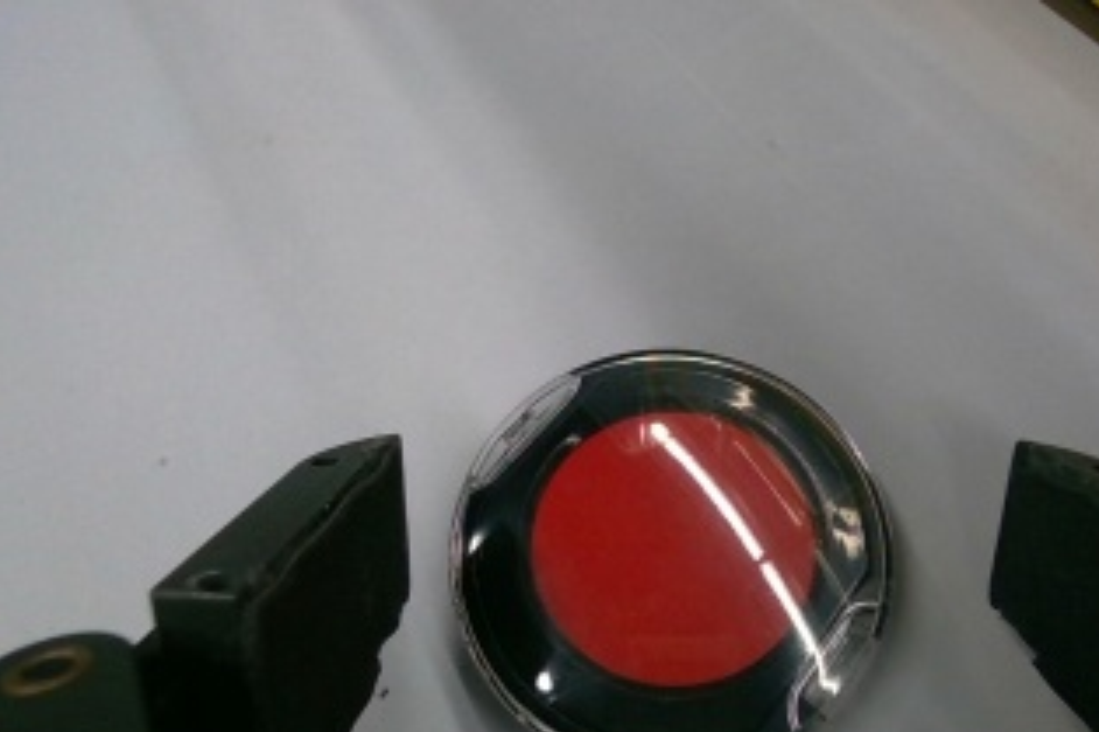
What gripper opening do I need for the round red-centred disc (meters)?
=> Close to 0.041 m.
